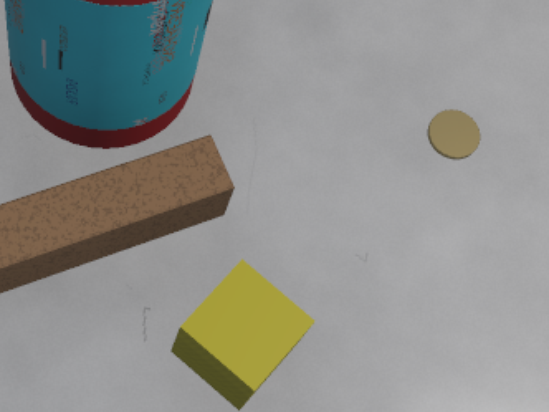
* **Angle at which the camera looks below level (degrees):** 65
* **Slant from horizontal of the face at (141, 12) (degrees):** 90
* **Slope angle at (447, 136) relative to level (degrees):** 0
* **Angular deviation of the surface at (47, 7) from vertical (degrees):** 0
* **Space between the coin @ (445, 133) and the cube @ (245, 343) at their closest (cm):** 9
